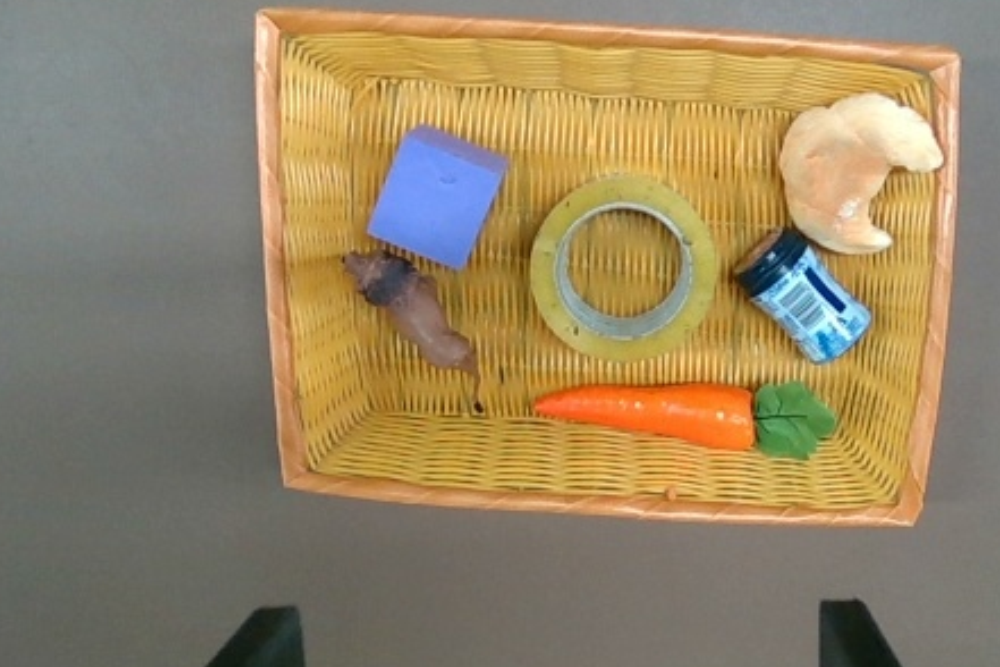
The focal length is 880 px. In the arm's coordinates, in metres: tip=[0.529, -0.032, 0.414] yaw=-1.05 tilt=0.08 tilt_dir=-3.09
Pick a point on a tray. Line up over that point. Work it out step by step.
Tray: at (595, 30)
Spot straight below the gripper: (620, 271)
Offset right in the picture: about -0.012 m
Offset up in the picture: about 0.144 m
Picture right, in the arm's axes = (cos(yaw), sin(yaw)) = (cos(-1.05), sin(-1.05)) = (0.498, -0.867)
Picture up, in the arm's axes = (-sin(yaw), cos(yaw)) = (0.867, 0.498)
Move = offset right * picture right + offset up * picture up = -0.012 * (0.498, -0.867) + 0.144 * (0.867, 0.498) = (0.119, 0.082) m
Target = tip + move = (0.529, -0.032) + (0.119, 0.082) = (0.648, 0.050) m
Length of the move = sqrt(0.119^2 + 0.082^2) = 0.145 m
Lined up to begin with (within 0.02 m)? 0.145 >= 0.02, so no
